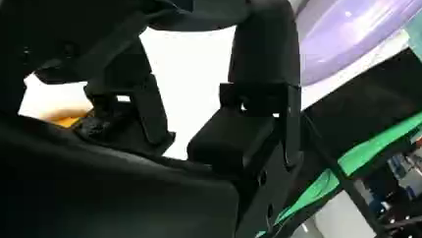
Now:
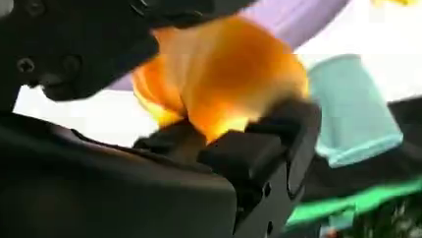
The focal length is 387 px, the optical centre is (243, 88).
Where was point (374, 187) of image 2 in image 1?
out of view
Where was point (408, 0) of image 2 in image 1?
out of view
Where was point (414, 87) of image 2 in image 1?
out of view
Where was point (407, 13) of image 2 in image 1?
out of view
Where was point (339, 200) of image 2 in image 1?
out of view
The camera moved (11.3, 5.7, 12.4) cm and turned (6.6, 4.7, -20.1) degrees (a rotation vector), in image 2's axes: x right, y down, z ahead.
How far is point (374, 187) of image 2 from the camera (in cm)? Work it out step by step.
Match in image 1: out of view, so can't triangulate
Depth ≈ 87.5 cm
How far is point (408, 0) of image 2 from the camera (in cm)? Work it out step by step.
Match in image 1: out of view, so can't triangulate
Depth ≈ 25.7 cm
